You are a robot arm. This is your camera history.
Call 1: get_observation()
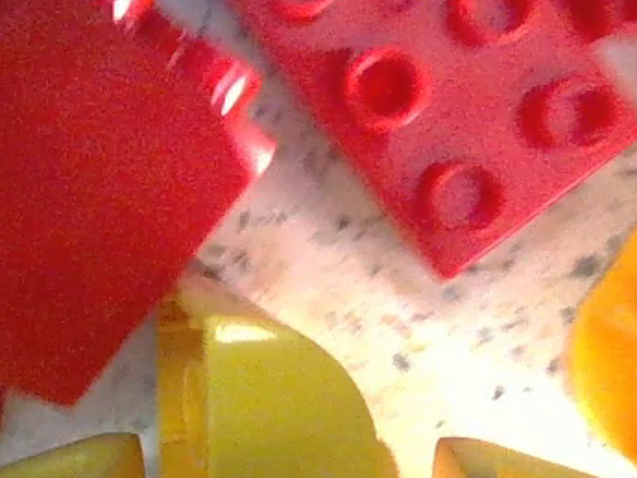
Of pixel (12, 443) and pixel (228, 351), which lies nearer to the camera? Pixel (228, 351)
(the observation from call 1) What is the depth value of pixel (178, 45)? 7.0 centimeters
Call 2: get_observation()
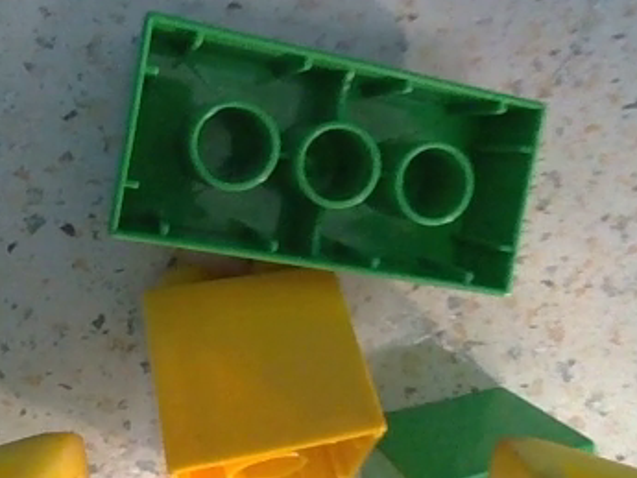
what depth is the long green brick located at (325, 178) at 11.8 centimeters
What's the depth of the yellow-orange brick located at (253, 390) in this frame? 10.7 centimeters
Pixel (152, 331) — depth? 11.0 centimeters
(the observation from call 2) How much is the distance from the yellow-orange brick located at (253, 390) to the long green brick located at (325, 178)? 3.6 centimeters
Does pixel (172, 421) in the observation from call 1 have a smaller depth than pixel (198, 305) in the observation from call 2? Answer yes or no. Yes
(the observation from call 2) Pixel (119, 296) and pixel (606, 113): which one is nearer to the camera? Pixel (119, 296)
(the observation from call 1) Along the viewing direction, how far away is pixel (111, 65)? 6.6 centimeters
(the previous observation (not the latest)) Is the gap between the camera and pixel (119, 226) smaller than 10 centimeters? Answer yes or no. Yes
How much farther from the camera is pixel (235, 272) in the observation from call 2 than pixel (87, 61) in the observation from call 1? 6.2 centimeters
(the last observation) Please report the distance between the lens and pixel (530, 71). 13.9 centimeters
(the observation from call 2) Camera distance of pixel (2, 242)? 11.5 centimeters
